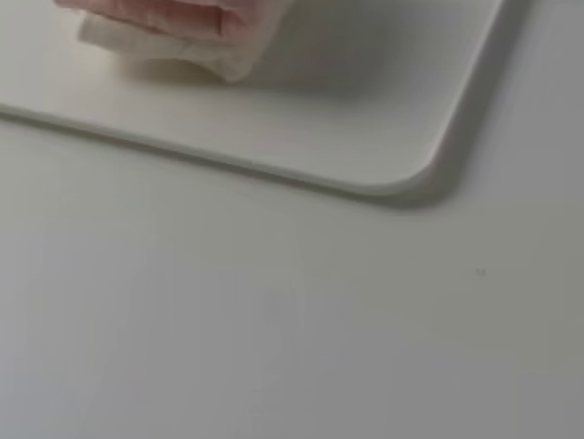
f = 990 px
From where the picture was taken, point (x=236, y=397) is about 43.8cm away.
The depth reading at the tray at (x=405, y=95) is 57.6cm.
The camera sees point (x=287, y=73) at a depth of 59.3cm.
